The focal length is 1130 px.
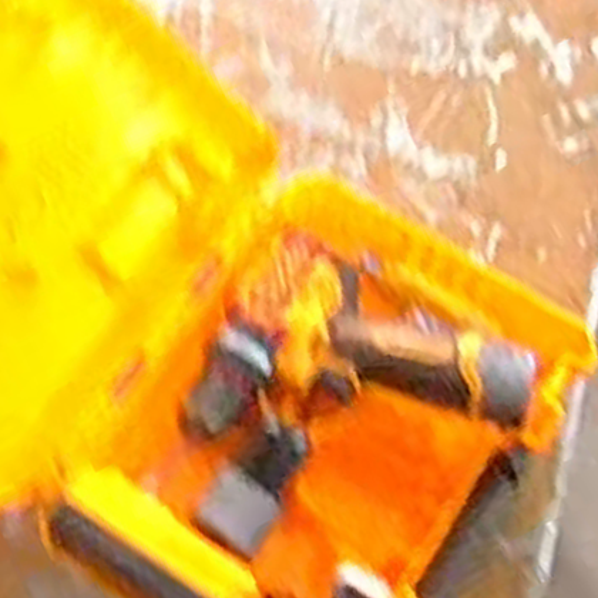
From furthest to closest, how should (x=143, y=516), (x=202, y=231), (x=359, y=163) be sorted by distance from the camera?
(x=359, y=163)
(x=202, y=231)
(x=143, y=516)

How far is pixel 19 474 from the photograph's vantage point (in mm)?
726

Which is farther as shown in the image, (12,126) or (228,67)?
(228,67)

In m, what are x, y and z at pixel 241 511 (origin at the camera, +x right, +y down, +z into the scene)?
(-0.036, 0.131, 0.715)

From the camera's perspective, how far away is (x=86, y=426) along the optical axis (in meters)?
0.750

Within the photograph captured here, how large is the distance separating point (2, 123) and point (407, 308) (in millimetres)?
306

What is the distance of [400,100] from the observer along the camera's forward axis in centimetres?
91.0

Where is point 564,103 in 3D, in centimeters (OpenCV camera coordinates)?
(21.5, -15.9, 92.1)

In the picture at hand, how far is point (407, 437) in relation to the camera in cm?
78.6

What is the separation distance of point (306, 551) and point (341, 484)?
0.051 meters

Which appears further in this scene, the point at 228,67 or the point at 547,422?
the point at 228,67

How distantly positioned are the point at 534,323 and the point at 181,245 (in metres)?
0.249

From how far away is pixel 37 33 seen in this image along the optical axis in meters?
0.739

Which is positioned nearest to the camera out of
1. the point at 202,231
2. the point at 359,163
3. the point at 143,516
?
the point at 143,516

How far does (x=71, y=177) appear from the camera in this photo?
75.9 centimetres

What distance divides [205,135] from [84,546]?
288mm

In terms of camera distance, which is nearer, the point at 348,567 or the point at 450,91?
the point at 348,567

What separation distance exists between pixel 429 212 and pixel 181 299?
0.214 m

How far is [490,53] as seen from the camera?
0.928 m

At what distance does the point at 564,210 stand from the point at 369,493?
0.890 ft

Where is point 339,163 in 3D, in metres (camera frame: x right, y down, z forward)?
(0.032, -0.107, 0.889)

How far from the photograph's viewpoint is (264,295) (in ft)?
2.501

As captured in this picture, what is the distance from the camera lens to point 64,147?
2.479 feet
